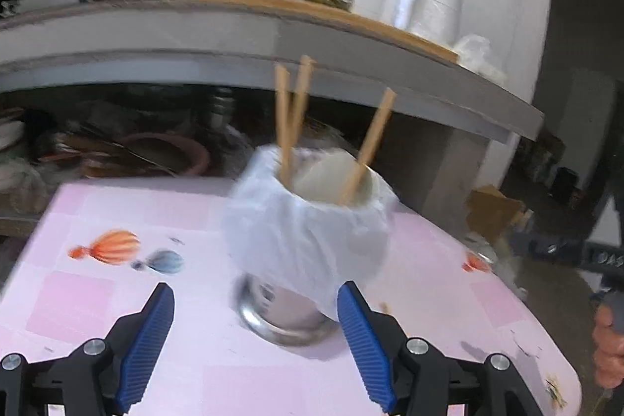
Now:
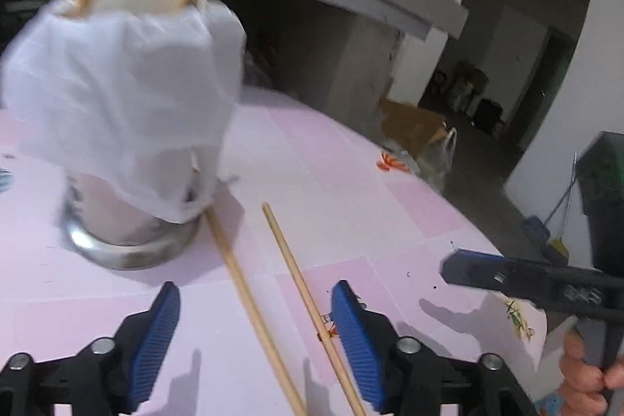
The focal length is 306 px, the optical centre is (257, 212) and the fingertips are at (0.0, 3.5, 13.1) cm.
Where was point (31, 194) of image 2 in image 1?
[204, 279]
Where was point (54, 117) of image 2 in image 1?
[282, 258]
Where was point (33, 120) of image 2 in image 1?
[262, 255]
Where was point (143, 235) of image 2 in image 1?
[307, 325]
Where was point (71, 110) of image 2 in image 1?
[300, 258]
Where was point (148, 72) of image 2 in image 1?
[356, 246]
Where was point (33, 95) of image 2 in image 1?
[268, 242]
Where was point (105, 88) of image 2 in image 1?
[327, 250]
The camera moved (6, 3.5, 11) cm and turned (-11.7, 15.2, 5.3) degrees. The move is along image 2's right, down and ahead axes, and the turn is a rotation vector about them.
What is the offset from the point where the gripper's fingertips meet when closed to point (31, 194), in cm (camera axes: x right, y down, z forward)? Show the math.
Match in image 1: (204, 279)
Lens distortion: too large to triangulate
Estimated depth ~ 22.4 cm
Right of the camera ~ -20.8 cm
Down from the camera ~ -1.6 cm
From the fingertips = (right, down, depth) - fingertips = (-20.8, -1.6, 22.4) - (0.0, 3.5, 13.1) = (-20.8, -5.1, 9.3) cm
Would the fingertips close on that exact spot? no
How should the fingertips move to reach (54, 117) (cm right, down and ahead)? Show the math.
Match in image 1: (282, 258)
Lens distortion: too large to triangulate
Estimated depth ~ 12.2 cm
Right of the camera ~ -10.1 cm
Down from the camera ~ -4.7 cm
From the fingertips = (right, down, depth) - fingertips = (-10.1, -4.7, 12.2) - (0.0, 3.5, 13.1) = (-10.1, -8.2, -0.9) cm
Would the fingertips close on that exact spot? no
